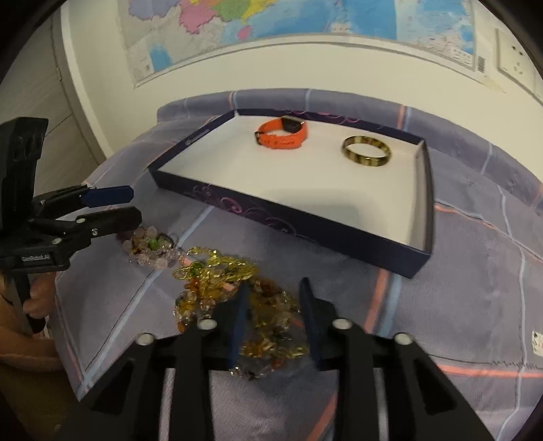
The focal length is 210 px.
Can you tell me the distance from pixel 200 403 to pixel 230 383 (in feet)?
0.248

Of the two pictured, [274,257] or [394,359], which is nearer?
[394,359]

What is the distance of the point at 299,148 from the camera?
24.0 cm

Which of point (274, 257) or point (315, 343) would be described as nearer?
point (315, 343)

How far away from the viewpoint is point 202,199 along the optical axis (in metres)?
0.198

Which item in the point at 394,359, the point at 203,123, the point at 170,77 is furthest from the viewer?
the point at 170,77

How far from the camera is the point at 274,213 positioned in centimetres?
15.1

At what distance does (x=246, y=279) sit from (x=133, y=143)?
0.466 m

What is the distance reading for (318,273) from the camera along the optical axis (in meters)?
0.138

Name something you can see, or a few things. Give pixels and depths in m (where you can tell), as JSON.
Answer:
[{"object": "yellow-brown bangle", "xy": [367, 151]}, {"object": "dark blue tray", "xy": [305, 233], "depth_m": 0.150}, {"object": "orange watch", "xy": [281, 135]}, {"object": "purple plaid sheet", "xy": [475, 271]}]

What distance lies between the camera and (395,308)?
0.369ft

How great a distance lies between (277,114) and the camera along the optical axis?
278mm

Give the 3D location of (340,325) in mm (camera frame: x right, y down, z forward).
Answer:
(27, 35, 73)

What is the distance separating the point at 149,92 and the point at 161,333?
73.0 cm

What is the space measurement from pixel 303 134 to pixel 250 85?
0.766ft

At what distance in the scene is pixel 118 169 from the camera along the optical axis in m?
0.308

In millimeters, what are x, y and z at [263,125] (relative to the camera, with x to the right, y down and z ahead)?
(-13, -154, 265)

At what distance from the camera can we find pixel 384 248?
116 mm
